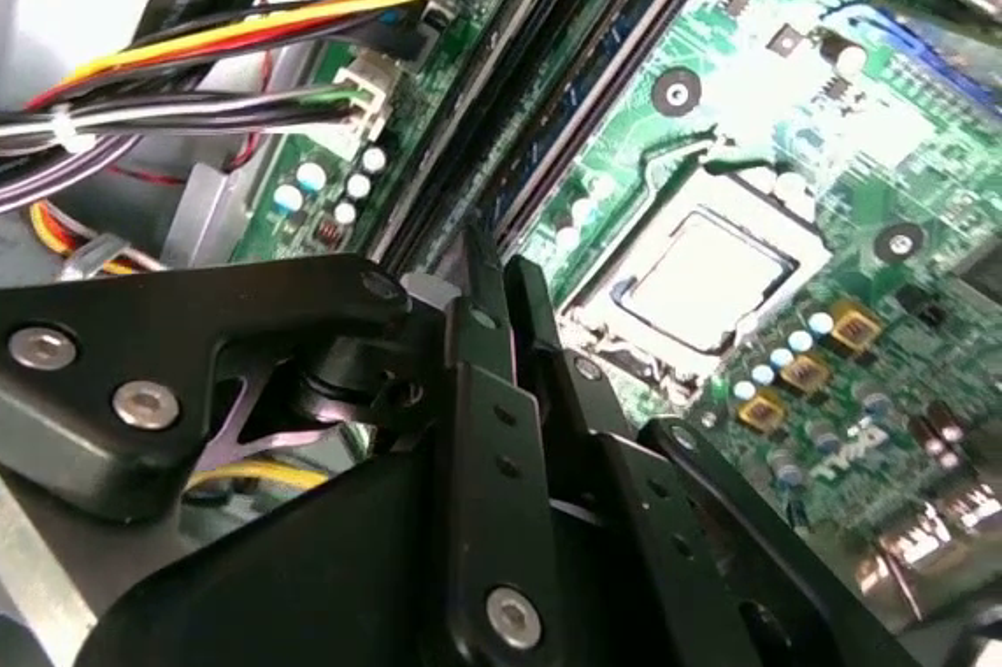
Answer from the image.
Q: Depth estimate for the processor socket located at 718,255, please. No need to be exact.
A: ~0.19 metres
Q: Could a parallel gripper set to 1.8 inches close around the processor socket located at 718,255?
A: No
